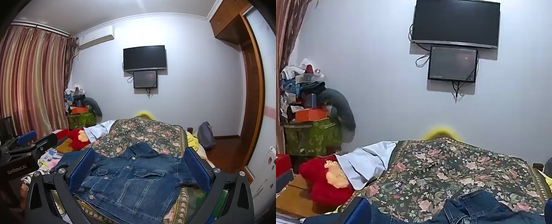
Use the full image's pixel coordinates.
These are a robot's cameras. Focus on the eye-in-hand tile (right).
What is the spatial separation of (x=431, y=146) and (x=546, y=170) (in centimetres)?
127.7

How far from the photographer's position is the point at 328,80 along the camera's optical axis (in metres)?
2.040

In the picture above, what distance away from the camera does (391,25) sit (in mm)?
1862

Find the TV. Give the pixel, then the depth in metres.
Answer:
(455, 23), 1.681 metres

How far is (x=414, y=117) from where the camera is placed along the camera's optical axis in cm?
190.5

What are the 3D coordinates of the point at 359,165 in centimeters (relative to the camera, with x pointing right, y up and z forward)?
(-25.1, -23.2, 89.3)

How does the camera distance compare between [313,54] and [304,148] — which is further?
[313,54]

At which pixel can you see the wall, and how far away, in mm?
(542, 57), 1588 mm

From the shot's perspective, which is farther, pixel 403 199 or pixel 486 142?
pixel 486 142

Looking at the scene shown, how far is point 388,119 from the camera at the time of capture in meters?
1.953

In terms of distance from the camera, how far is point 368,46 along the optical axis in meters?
1.926

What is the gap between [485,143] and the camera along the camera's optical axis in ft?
5.876

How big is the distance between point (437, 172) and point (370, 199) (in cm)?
35.8

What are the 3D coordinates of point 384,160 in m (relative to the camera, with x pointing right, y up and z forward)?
(-0.151, -0.232, 1.002)

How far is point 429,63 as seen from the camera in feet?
5.748

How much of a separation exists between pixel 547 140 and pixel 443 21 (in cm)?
145.2

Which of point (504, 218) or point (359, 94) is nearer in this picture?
point (504, 218)

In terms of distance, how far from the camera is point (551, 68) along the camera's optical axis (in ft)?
5.184

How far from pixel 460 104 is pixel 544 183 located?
1.167 m
